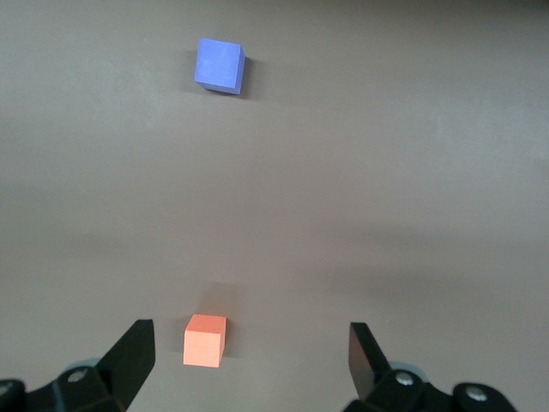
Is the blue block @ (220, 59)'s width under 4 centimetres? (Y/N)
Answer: N
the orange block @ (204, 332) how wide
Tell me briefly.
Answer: It measures about 6.5 centimetres.
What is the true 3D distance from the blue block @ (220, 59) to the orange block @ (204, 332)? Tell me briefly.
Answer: 42.8 centimetres or so.
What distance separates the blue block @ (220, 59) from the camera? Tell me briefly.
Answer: 46.9 centimetres from the camera.
